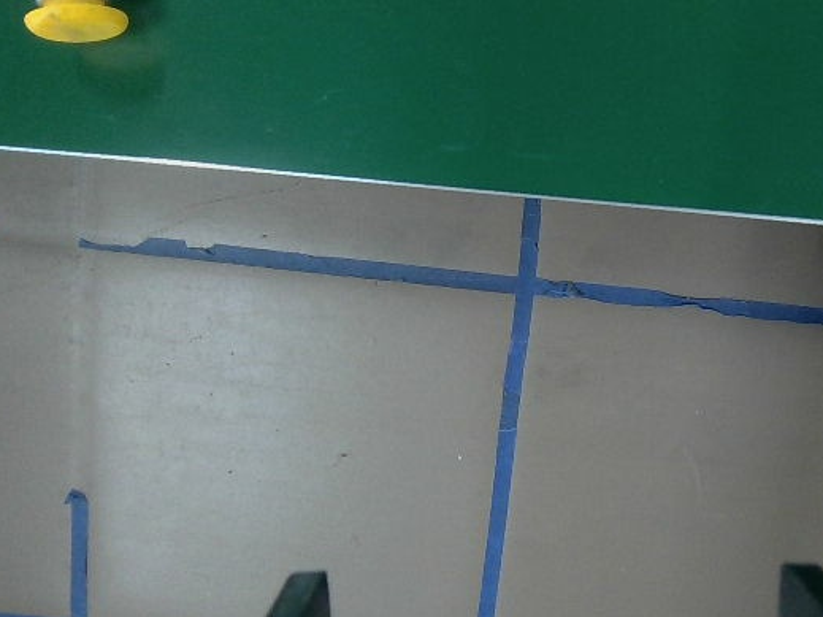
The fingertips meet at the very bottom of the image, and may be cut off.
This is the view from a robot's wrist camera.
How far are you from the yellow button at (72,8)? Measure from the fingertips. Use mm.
Approximately 300 mm.
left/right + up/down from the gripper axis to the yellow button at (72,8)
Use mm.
Left by 188 mm, up by 173 mm.
